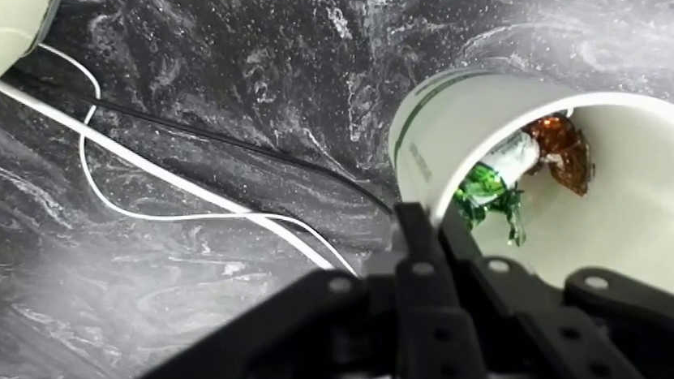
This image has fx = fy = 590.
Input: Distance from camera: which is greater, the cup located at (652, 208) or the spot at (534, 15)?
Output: spot at (534, 15)
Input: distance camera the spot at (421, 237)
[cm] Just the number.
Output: 14.7
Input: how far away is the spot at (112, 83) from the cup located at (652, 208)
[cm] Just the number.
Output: 41.6
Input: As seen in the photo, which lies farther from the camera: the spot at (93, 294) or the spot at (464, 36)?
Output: spot at (93, 294)
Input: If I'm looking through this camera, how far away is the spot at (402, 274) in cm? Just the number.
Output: 12.7
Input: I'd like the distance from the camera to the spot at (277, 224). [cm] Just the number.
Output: 58.2
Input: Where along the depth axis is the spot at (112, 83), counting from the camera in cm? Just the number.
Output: 48.0
